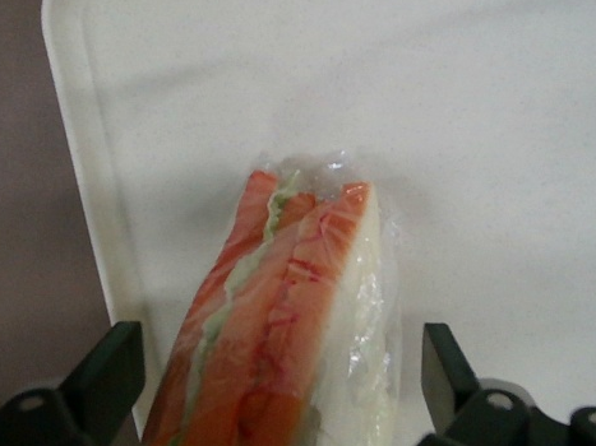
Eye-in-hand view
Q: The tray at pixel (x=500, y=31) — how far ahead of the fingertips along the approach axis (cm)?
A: 4.9 cm
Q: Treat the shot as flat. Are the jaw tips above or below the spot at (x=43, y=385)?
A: Above
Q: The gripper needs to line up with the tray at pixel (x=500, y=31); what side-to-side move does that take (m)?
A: Right 0.083 m
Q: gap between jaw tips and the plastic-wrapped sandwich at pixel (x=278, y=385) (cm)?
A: 4.3 cm
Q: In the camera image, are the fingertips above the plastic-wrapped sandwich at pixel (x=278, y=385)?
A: Yes
